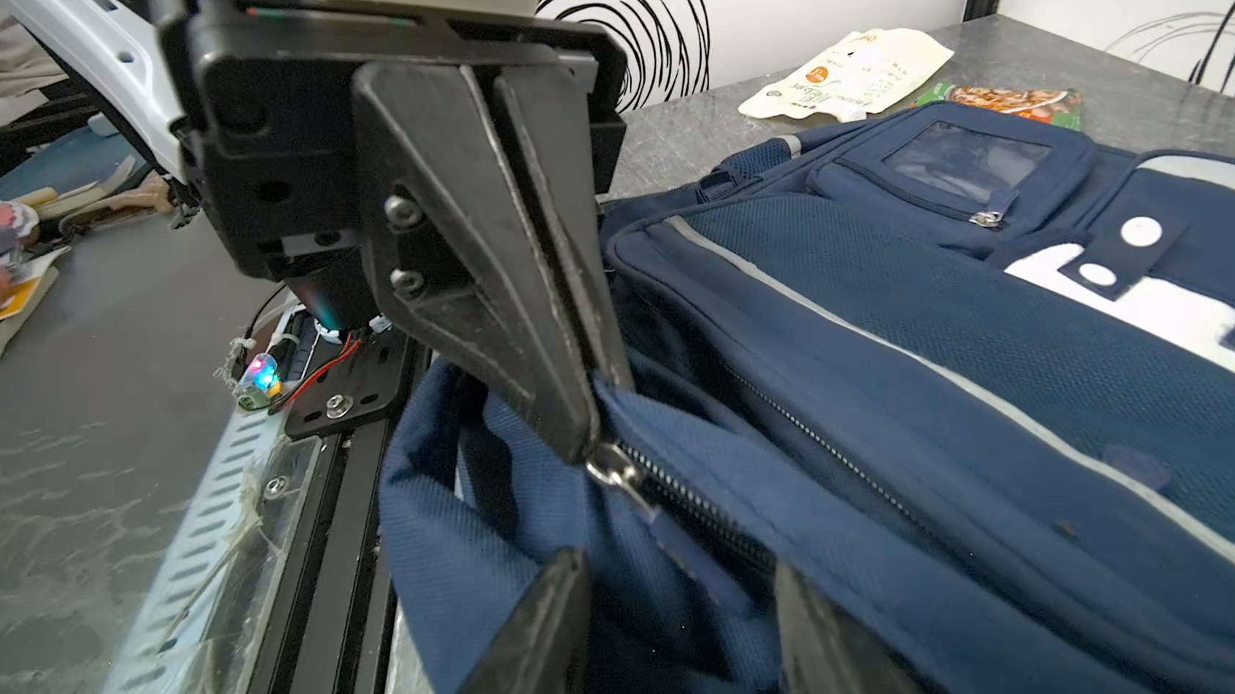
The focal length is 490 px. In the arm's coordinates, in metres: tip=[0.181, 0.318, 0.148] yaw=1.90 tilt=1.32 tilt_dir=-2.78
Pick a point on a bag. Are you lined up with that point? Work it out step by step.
Bag: at (966, 325)
Spot straight below the gripper: (675, 566)
Gap right in the picture ≈ 0.113 m
Gap up in the picture ≈ 0.103 m
Picture right, in the arm's axes = (cos(yaw), sin(yaw)) = (cos(1.90), sin(1.90)) = (-0.323, 0.946)
Picture up, in the arm's axes = (-sin(yaw), cos(yaw)) = (-0.946, -0.323)
Move = gap right * picture right + gap up * picture up = 0.113 * (-0.323, 0.946) + 0.103 * (-0.946, -0.323) = (-0.134, 0.074) m
Goal = tip + move = (0.181, 0.318) + (-0.134, 0.074) = (0.047, 0.392) m
Distance to move = sqrt((-0.134)^2 + 0.074^2) = 0.153 m
Lined up (within 0.02 m)? 0.153 >= 0.02, so no
